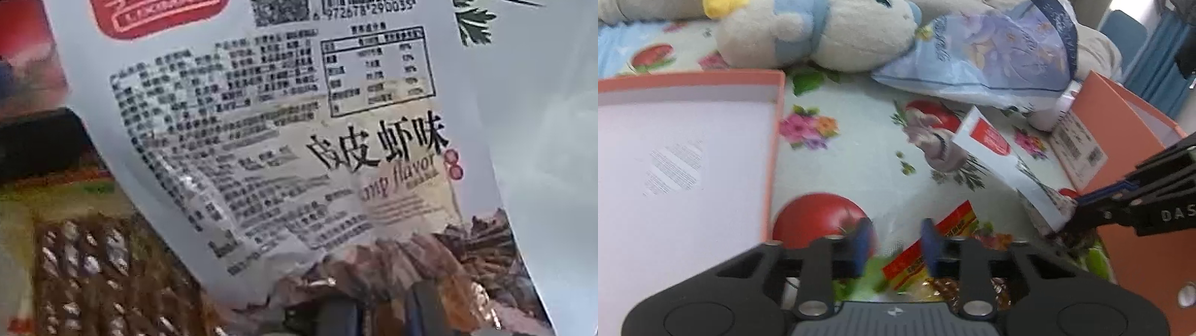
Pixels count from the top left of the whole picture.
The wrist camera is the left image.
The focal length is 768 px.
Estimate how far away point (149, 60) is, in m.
0.15
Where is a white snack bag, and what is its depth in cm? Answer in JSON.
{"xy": [280, 94], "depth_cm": 15.2}
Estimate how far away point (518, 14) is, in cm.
25.2
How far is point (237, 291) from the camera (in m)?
0.15
